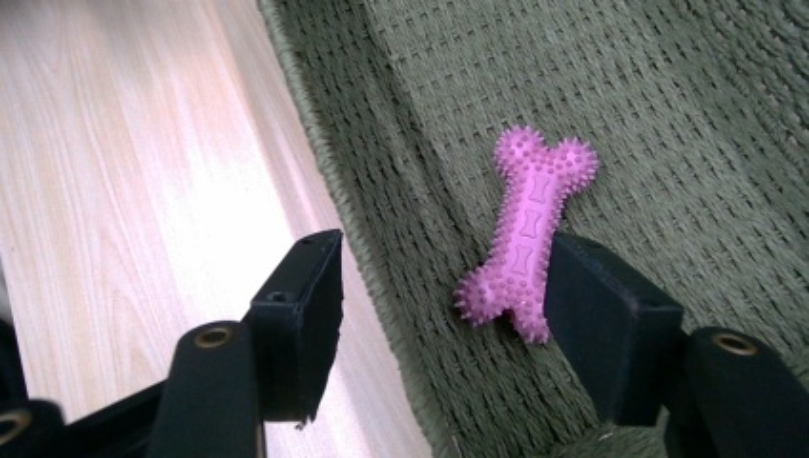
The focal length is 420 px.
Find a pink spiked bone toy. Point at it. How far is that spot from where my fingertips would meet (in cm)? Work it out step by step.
Where the fingertips would meet: at (436, 253), depth ≈ 11.2 cm
Pink spiked bone toy: at (546, 174), depth ≈ 22.8 cm
Forward = object depth - fingertip depth = 22.8 - 11.2 = 11.6 cm
Right of the fingertips ≈ 7.0 cm
Down from the fingertips ≈ -3.6 cm
Straight-line distance = √(forward² + right² + down²) = √(11.6² + 7.0² + (-3.6)²) = 14.0 cm
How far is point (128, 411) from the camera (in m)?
0.061
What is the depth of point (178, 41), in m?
0.313
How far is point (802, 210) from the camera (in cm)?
24.0
